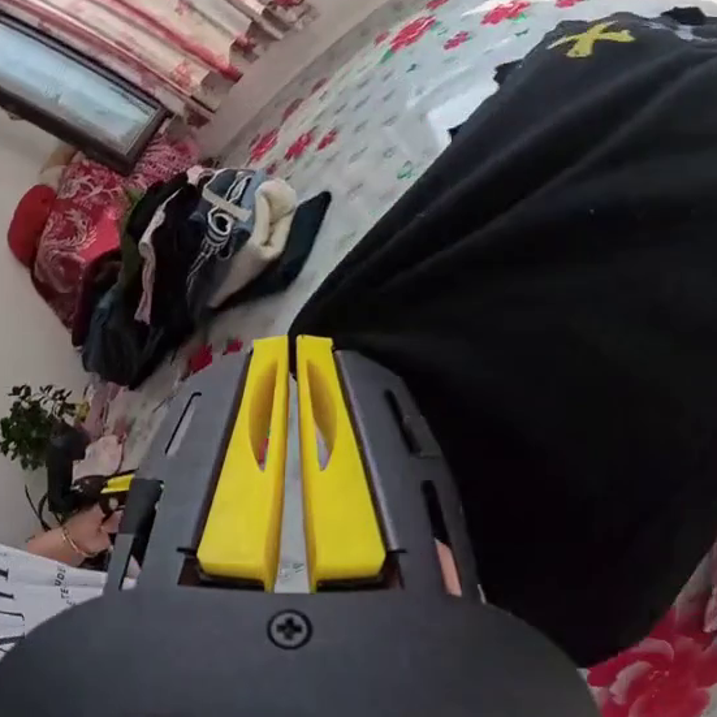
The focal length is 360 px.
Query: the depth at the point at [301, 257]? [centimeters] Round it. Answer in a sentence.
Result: Along the camera's viewing axis, the point at [301, 257] is 82 cm out.
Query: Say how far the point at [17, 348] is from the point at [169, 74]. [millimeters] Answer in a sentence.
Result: Between the point at [17, 348] and the point at [169, 74], the distance is 1789 mm.
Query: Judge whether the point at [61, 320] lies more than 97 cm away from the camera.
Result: yes
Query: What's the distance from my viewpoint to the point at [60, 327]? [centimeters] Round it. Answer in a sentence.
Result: The depth of the point at [60, 327] is 166 cm.
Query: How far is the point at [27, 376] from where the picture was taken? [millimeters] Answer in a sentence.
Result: The distance from the camera to the point at [27, 376] is 1479 mm.
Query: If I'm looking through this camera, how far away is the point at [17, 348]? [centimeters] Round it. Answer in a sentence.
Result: From the lens, the point at [17, 348] is about 145 cm away.
